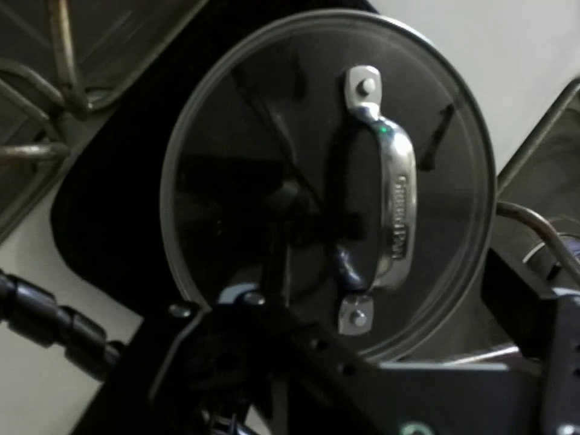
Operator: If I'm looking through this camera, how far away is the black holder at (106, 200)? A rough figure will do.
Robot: ~178 millimetres
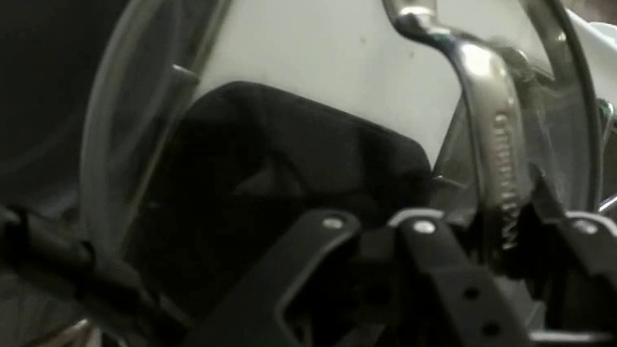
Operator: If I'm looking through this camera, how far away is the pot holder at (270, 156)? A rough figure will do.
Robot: ~345 millimetres
